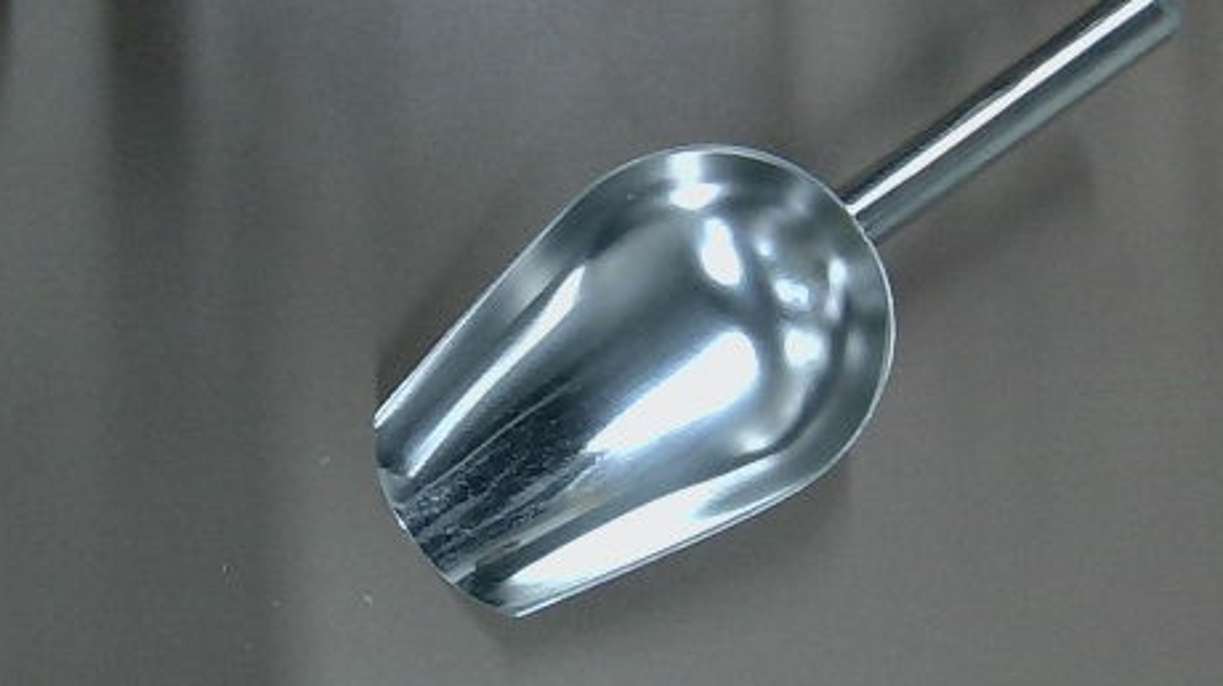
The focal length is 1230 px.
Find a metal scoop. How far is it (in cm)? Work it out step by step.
Location: (676, 360)
Endpoints: (675, 150), (889, 364)
Size in pixels = √((889 − 675)² + (364 − 150)²) = 303 px
True size ≈ 7.9 cm
Depth = focal length × true size ÷ size in pixels = 1230 × 7.9 ÷ 303 = 32.1 cm
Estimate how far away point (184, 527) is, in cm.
36.4
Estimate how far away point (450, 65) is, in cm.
36.4
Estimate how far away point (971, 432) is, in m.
0.360
